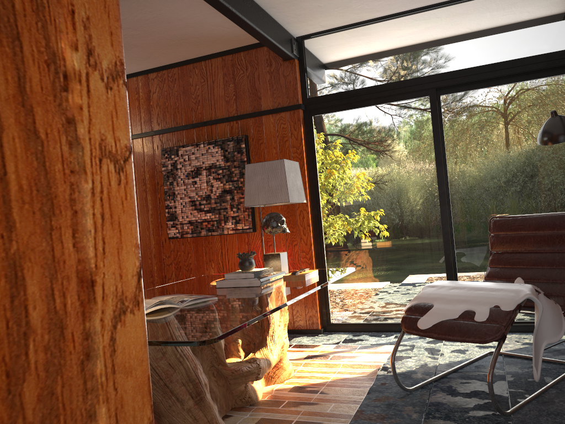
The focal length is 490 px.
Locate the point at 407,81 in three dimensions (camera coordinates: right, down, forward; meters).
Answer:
(1.00, -1.05, 3.93)

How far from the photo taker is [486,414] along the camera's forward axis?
2268mm

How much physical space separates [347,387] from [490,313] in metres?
0.93

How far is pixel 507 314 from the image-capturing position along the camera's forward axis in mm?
2280

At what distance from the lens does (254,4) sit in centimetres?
350

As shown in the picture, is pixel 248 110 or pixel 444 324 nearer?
pixel 444 324

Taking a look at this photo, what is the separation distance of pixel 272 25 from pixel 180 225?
6.48 ft

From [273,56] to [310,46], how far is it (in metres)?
0.33

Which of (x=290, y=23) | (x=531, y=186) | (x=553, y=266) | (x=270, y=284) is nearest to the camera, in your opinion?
(x=270, y=284)

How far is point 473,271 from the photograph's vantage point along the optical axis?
12.5 feet

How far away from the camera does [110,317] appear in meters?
0.39

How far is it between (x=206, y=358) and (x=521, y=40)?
125 inches

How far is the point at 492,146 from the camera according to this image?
3757mm

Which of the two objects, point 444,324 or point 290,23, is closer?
point 444,324

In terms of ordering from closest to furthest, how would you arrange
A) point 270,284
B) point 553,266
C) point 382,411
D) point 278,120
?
point 382,411, point 270,284, point 553,266, point 278,120

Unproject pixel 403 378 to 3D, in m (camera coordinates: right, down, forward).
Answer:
(0.71, 0.97, 2.86)

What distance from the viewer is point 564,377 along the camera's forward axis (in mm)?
2617

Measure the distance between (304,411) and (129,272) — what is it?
230 centimetres

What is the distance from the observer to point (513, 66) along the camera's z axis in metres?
3.63

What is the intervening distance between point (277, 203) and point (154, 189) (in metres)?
1.86

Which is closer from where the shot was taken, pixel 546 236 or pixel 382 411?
pixel 382 411

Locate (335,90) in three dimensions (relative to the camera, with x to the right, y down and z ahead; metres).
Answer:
(0.45, -1.04, 4.17)

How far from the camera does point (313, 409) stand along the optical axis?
2.51 m
